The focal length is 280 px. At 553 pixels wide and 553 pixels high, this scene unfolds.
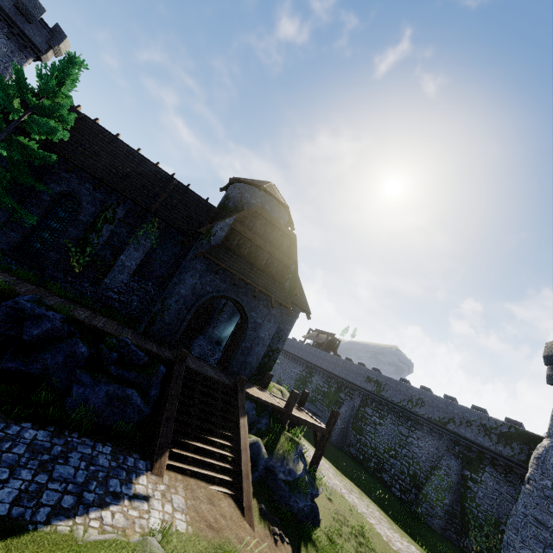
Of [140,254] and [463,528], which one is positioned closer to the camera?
[140,254]

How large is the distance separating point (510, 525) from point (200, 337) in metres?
25.1

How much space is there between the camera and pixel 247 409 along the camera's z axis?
12.8 meters

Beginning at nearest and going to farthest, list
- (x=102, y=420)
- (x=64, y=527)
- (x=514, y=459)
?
(x=64, y=527), (x=102, y=420), (x=514, y=459)

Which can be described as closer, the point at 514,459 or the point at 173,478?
the point at 173,478

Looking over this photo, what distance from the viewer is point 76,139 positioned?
14.9 metres

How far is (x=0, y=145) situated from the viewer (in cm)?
1089

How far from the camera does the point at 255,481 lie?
10297mm

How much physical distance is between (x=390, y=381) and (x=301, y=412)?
2168cm

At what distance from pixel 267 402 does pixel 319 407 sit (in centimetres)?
3157

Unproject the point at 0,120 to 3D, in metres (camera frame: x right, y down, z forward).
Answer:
(-10.98, -6.20, 11.00)

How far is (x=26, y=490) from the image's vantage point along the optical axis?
5.10 m

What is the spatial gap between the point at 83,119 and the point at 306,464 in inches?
876

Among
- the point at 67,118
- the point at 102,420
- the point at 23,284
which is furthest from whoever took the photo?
the point at 67,118

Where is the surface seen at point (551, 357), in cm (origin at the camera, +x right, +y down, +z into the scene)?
(2034, 597, 2044)

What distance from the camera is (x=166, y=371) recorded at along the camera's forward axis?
1085 centimetres

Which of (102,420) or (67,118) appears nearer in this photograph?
(102,420)

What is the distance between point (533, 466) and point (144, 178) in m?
31.4

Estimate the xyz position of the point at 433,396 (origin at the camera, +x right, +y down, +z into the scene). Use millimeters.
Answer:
(16307, 12443, 28750)

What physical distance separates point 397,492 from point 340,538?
1869cm

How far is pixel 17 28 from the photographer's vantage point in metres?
23.1

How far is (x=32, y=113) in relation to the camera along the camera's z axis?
14.0 m

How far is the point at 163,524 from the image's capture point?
237 inches
